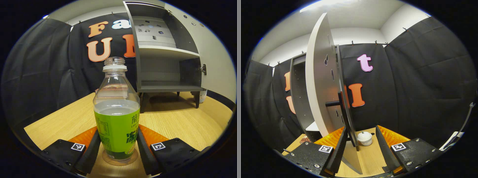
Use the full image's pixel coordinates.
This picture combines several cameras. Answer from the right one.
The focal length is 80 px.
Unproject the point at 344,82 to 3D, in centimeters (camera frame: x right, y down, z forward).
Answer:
(-8.1, -3.9, 41.9)

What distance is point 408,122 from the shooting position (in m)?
0.737

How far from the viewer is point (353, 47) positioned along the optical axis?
755mm

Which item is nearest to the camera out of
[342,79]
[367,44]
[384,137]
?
[384,137]

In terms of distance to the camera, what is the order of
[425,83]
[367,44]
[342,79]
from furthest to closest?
[367,44] > [425,83] > [342,79]

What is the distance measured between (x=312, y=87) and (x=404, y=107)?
0.937m

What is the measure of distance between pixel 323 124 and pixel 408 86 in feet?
2.857

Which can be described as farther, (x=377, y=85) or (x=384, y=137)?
(x=377, y=85)

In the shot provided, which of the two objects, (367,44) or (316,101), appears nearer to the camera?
(316,101)

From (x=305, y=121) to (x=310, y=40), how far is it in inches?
18.28

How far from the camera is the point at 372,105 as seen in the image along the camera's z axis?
74.8cm

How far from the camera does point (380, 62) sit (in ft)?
2.655

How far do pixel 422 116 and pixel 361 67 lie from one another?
874 millimetres

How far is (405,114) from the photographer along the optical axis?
0.776 meters

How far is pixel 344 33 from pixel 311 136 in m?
1.305

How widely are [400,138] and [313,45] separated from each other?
19.8 cm

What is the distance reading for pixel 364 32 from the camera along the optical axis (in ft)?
2.959

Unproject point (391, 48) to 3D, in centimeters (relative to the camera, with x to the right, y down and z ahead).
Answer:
(39.6, -58.5, 82.6)

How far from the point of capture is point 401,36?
0.651m

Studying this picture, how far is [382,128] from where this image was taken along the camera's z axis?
117mm

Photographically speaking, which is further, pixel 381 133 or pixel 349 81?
pixel 349 81

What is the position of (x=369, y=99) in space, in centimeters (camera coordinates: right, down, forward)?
(9.8, 11.1, 74.5)

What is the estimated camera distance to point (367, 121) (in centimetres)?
72.5
